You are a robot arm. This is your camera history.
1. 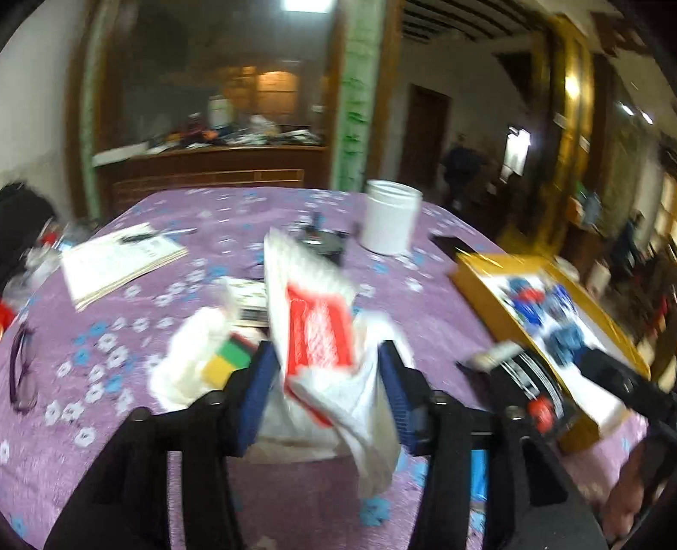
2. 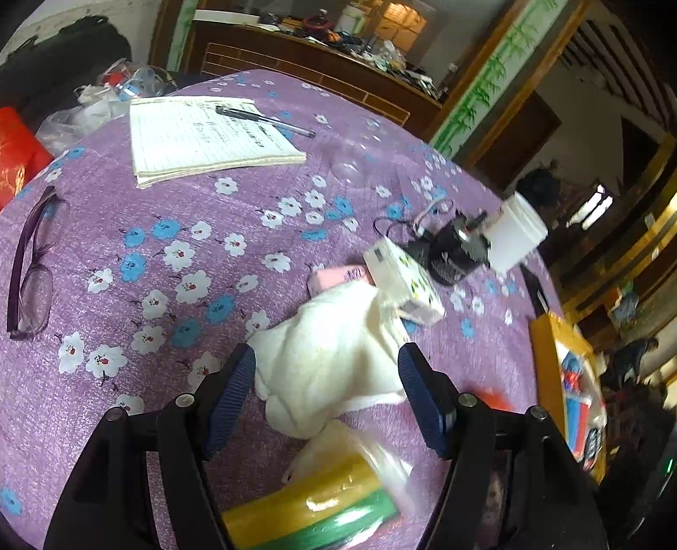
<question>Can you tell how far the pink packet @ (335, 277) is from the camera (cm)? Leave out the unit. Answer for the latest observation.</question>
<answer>17.8</answer>
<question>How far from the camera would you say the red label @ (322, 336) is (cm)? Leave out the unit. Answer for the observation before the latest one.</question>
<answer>12.0</answer>
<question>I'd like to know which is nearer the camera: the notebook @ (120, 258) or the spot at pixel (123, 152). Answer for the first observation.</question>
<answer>notebook @ (120, 258)</answer>
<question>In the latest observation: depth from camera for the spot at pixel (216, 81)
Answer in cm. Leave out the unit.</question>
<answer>33.5</answer>
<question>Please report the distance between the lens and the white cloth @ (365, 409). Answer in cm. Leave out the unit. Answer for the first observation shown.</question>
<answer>10.0</answer>
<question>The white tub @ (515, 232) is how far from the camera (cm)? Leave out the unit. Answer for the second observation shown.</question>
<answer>30.8</answer>
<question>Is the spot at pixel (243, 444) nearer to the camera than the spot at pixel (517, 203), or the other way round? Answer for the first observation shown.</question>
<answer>spot at pixel (243, 444)</answer>
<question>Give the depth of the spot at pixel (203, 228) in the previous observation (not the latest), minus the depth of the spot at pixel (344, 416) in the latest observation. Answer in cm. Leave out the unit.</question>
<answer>27.2</answer>
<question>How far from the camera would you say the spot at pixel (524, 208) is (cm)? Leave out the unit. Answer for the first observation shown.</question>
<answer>175.1</answer>
